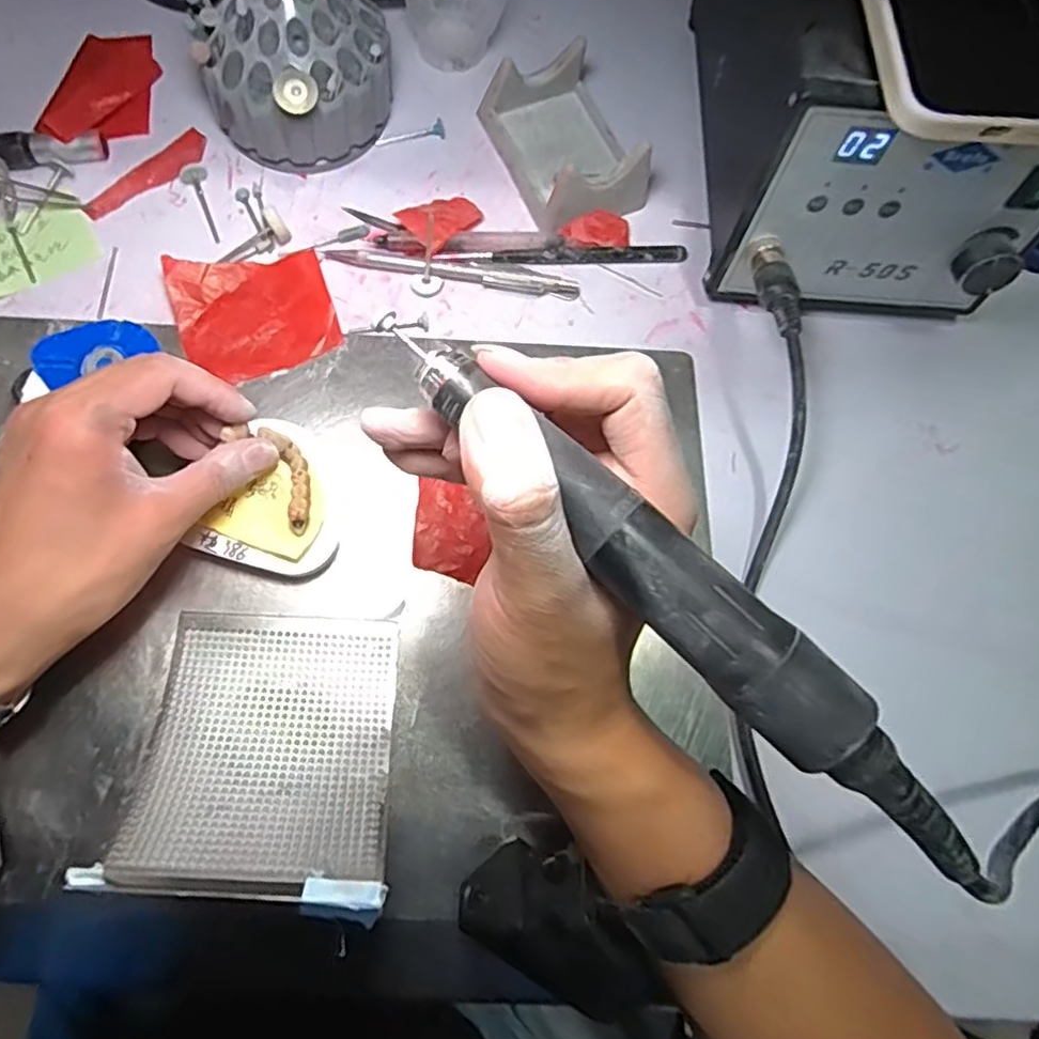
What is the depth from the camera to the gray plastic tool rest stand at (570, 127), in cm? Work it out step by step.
Edges: (507, 59), (590, 213)
Real size across the view ~ 10.0 cm
Apparent size = sqrt((590 - 507)**2 + (213 - 59)**2) = 175 px
Focal length ~ 670 px
Distance from the camera = focal length * real size / apparent size = 670 * 10.0 / 175 = 38.3 cm
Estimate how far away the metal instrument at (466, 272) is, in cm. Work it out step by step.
Edges: (321, 256), (580, 289)
Real size across the view ~ 14.4 cm
Apparent size = sqrt((580 - 321)**2 + (289 - 256)**2) = 261 px
Distance from the camera = focal length * real size / apparent size = 670 * 14.4 / 261 = 37.0 cm
